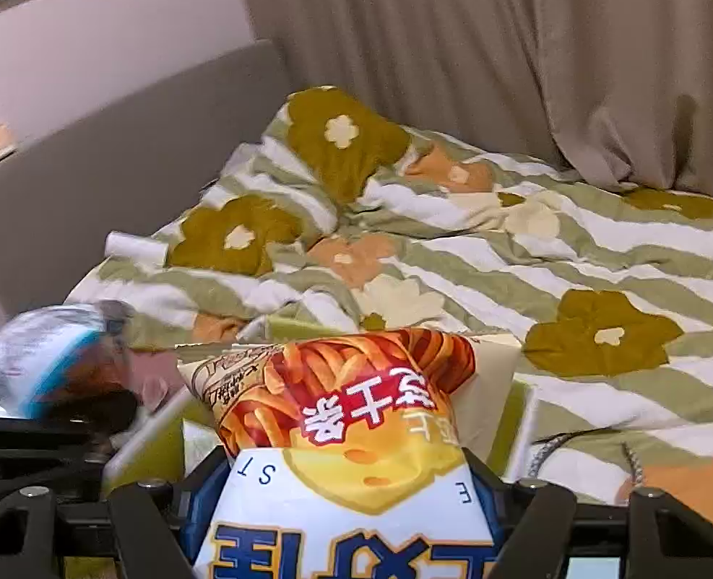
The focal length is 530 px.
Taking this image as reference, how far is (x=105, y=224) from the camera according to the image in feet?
3.87

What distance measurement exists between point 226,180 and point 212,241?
250mm

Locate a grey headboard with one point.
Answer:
(113, 175)

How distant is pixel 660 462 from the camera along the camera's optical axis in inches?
22.89

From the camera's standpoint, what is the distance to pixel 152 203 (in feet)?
4.16

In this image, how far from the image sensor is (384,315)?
918 mm

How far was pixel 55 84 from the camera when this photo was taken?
1.09 meters

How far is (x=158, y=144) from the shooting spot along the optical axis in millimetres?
1263

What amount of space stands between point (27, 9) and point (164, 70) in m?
0.45

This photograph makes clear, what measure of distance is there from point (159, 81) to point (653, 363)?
1.27 metres

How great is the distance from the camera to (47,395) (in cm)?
16.6

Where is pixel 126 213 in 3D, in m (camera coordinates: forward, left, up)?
(1.217, 0.560, 0.194)

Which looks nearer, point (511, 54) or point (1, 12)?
point (1, 12)

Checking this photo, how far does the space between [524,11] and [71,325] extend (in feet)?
4.13

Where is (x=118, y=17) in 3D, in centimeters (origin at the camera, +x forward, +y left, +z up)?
(119.3, 61.9, 73.7)

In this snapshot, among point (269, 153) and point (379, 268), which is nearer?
point (379, 268)

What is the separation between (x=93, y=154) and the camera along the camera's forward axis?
1.13 meters

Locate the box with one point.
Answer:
(511,421)

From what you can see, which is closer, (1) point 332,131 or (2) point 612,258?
(2) point 612,258
